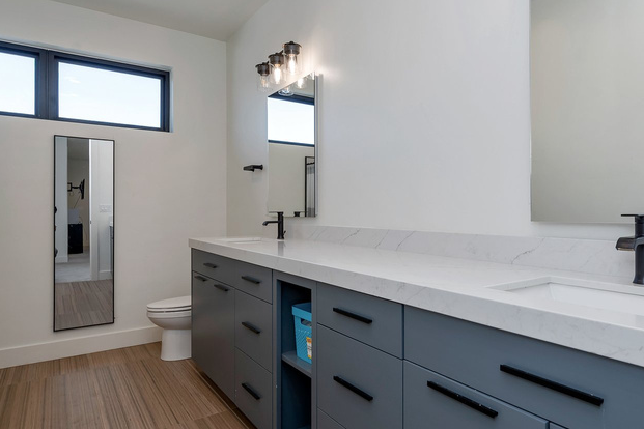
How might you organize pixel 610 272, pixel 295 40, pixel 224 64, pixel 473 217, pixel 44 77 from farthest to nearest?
pixel 224 64, pixel 44 77, pixel 295 40, pixel 473 217, pixel 610 272

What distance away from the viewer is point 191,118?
392 cm

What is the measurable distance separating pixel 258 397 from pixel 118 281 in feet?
6.98

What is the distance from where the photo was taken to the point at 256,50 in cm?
350

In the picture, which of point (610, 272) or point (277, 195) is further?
point (277, 195)

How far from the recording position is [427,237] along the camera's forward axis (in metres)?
1.85

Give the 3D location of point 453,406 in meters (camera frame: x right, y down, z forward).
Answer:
(0.32, 0.46, 0.98)

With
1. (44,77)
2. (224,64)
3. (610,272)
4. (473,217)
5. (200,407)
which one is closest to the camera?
(610,272)

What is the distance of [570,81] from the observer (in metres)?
1.30

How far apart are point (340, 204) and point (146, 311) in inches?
77.7

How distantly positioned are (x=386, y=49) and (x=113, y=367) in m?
2.83

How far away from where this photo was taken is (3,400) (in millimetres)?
2662

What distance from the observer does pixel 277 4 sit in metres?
3.17

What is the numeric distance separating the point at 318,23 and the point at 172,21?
5.37ft

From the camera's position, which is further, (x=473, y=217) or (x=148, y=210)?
(x=148, y=210)

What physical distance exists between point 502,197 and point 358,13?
1.39m

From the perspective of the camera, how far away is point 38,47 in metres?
3.43

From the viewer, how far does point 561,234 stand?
4.42ft

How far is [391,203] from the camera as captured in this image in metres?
2.11

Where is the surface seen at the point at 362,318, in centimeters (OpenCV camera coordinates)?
(13, 32, 129)

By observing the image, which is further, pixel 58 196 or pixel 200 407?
pixel 58 196

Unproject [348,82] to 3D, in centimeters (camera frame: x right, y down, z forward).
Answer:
(17, -76, 242)

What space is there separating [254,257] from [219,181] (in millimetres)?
2216
